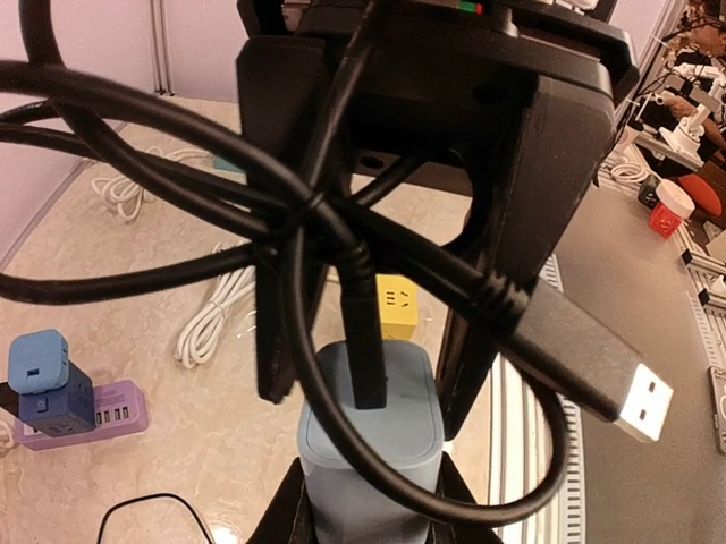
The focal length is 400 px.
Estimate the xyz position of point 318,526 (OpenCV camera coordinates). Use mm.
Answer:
(-9, 51, 69)

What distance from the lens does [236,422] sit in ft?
1.253

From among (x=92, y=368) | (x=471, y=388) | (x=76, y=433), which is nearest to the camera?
(x=471, y=388)

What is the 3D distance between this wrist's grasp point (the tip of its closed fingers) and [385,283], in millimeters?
319

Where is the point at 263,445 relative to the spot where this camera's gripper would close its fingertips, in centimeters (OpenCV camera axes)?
(-10.3, 12.5, 27.8)

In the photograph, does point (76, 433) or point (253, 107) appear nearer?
point (253, 107)

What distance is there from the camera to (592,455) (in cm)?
40.6

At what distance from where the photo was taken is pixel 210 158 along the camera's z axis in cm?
63.5

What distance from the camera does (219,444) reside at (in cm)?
36.4

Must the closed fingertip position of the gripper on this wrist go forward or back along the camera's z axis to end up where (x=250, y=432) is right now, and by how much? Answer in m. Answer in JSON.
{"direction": "forward", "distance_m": 0.284}

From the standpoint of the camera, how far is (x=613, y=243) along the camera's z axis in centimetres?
67.1

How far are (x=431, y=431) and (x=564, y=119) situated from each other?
6.1 cm

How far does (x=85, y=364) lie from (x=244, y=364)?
198 millimetres

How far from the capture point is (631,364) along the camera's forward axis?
65mm

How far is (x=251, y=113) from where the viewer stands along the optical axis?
0.247 ft

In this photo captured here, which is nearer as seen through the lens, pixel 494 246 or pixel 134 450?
pixel 494 246

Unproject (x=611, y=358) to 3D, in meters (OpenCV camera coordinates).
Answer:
(0.047, 0.016, 0.065)

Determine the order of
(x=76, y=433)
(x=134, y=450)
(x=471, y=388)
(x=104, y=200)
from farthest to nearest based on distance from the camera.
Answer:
(x=104, y=200) > (x=134, y=450) > (x=76, y=433) > (x=471, y=388)

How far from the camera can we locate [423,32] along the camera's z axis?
0.220 ft

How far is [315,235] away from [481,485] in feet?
1.344

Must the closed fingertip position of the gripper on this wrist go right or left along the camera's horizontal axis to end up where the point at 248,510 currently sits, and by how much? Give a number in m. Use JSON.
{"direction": "left", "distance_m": 0.112}

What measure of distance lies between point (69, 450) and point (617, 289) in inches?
32.02

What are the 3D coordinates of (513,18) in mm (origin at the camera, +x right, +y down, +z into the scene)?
(33, -56, 72)

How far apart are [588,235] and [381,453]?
0.740m

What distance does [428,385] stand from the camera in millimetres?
76

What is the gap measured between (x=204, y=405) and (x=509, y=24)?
16.61 inches

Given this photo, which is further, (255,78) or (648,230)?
(648,230)
